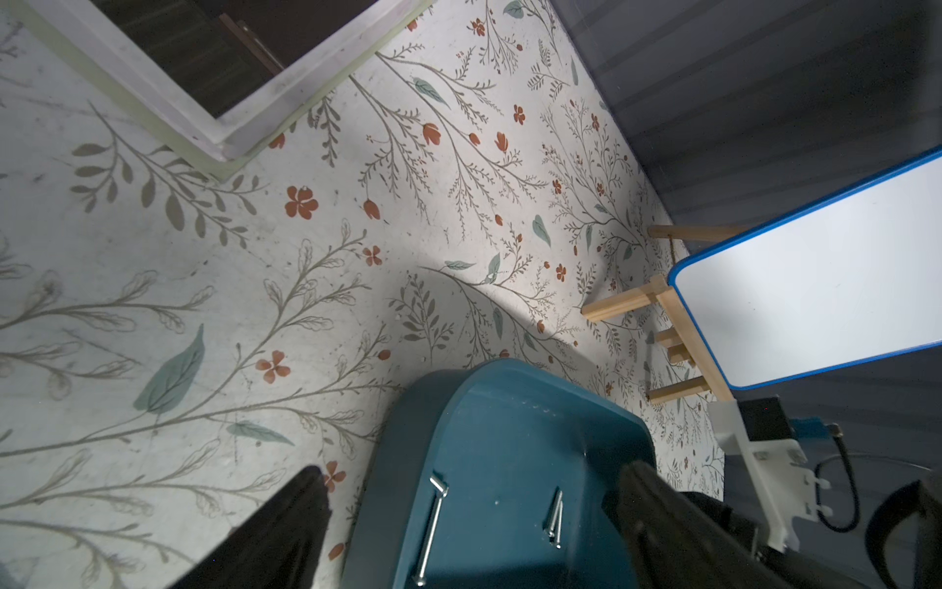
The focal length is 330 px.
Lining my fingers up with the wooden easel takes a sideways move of 19.6 cm to the right.
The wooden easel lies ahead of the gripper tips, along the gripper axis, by 19.3 cm.
